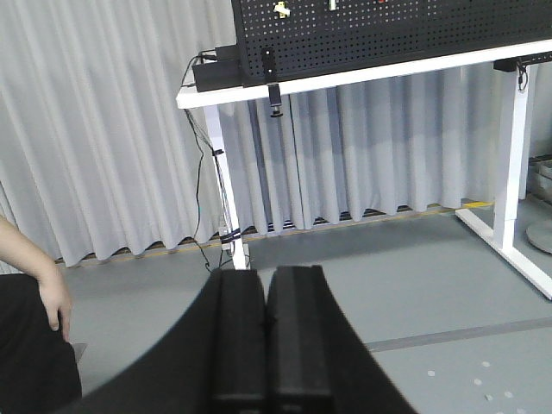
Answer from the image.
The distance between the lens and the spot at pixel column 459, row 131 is 1.91 m.
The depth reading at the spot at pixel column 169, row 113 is 1.82 m.
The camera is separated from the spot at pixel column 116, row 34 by 1.68 m.
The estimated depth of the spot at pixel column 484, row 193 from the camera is 2.08 m.
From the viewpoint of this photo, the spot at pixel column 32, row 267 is 0.83 m away.
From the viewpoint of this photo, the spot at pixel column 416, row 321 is 1.42 m away.
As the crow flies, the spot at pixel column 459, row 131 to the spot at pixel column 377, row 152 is 0.36 m.
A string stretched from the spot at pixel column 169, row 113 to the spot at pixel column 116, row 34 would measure 0.36 m.
